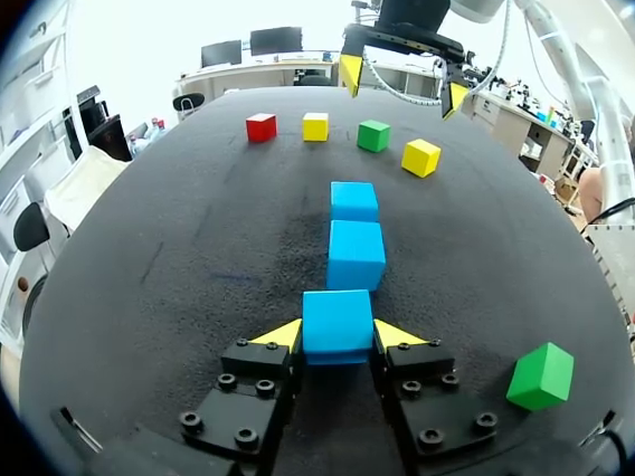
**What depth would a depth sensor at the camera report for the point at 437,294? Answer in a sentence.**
The z-distance from the camera to the point at 437,294 is 0.135 m.

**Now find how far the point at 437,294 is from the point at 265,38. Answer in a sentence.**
The point at 265,38 and the point at 437,294 are 3.058 m apart.

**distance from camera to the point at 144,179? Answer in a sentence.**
The range from the camera to the point at 144,179 is 0.239 m.

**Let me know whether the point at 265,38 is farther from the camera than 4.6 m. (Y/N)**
N

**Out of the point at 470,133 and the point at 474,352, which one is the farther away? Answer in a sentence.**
Of the two, the point at 470,133 and the point at 474,352, the farther is the point at 470,133.

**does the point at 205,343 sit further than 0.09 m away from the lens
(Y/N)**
Y

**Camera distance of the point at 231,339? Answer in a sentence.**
The distance between the lens and the point at 231,339 is 0.117 m.

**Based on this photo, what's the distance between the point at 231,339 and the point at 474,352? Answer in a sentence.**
The real-world distance between the point at 231,339 and the point at 474,352 is approximately 0.141 m.

